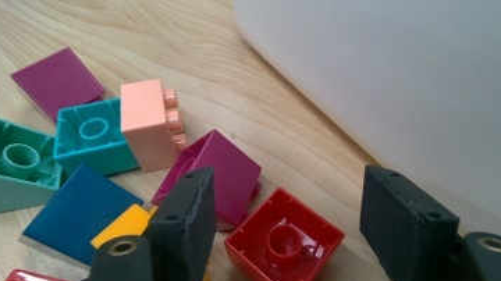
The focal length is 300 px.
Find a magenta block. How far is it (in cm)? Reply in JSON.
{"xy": [59, 81], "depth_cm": 15.7}
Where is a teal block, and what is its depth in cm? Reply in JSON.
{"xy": [16, 170], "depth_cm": 13.2}
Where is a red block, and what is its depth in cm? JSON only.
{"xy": [281, 246], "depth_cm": 11.3}
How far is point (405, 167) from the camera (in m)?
0.128
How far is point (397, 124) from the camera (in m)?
0.119
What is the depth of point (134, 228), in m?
0.097
